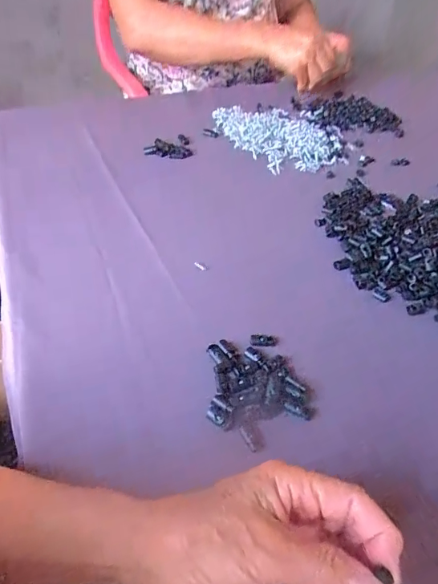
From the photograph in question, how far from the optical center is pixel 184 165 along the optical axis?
65.4cm

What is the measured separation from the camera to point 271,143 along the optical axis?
67.4 centimetres

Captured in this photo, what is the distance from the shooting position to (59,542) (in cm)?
23.4

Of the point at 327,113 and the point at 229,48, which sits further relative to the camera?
the point at 229,48

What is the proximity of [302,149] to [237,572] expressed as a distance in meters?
0.586

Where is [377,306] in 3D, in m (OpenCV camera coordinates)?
(0.161, 0.014, 0.456)

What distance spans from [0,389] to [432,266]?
0.713 meters

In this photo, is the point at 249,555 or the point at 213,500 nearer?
the point at 249,555

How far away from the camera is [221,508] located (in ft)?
0.745

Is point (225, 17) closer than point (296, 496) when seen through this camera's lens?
No

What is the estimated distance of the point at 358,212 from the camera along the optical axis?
1.839 feet

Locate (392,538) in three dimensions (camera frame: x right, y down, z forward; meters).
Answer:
(0.086, 0.121, 0.221)

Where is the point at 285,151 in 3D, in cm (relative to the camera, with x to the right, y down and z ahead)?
(9.8, -20.9, 66.6)

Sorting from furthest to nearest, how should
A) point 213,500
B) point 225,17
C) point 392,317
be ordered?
point 225,17
point 392,317
point 213,500

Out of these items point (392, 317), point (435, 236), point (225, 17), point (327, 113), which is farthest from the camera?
point (225, 17)

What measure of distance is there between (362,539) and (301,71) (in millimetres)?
749

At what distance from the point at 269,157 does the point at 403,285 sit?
291mm

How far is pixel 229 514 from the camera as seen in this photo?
0.225 metres

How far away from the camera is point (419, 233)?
20.15 inches

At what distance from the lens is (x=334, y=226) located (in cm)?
53.3

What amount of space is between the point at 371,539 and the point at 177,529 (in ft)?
0.317

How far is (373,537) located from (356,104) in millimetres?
745

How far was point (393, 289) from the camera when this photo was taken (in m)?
0.465
